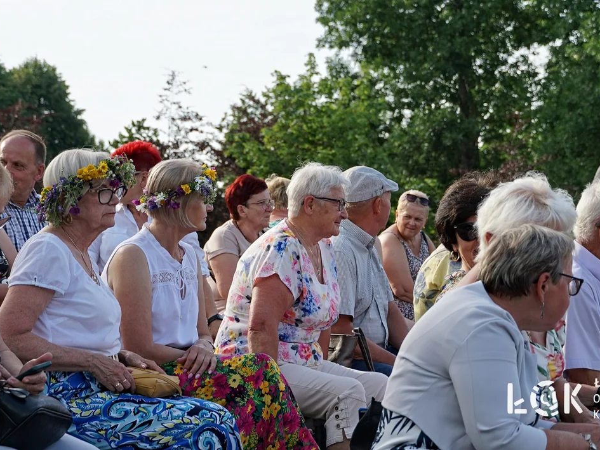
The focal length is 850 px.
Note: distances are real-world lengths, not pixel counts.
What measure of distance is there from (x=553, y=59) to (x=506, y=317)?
23.3 m

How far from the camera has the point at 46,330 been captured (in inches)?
150

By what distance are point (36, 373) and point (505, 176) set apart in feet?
61.7

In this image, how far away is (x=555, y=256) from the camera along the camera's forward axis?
2.87m

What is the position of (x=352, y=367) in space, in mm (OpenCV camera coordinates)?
(329, 901, 5375)

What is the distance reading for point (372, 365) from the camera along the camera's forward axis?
17.2 ft

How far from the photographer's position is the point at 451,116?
25705mm

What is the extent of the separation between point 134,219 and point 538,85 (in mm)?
21260

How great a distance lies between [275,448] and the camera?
4.20 meters

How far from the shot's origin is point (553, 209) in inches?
140

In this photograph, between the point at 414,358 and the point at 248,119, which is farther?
the point at 248,119

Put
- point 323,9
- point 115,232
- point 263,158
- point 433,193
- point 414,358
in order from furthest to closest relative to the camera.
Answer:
point 323,9 > point 433,193 > point 263,158 > point 115,232 > point 414,358

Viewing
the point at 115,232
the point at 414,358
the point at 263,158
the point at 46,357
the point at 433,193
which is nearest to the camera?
the point at 414,358

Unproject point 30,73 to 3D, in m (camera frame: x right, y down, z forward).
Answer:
(-13.42, -7.57, 42.46)

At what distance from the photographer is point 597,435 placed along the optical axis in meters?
2.97

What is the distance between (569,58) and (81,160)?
72.0 ft

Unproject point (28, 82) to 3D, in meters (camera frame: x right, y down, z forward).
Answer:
(-13.42, -7.05, 42.06)

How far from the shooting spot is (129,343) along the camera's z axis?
171 inches

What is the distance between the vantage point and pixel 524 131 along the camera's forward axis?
25.6 meters

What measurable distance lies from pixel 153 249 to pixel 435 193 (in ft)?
60.6

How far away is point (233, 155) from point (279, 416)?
10471 millimetres

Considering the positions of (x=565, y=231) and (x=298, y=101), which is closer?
(x=565, y=231)

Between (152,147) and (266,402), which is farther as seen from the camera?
(152,147)
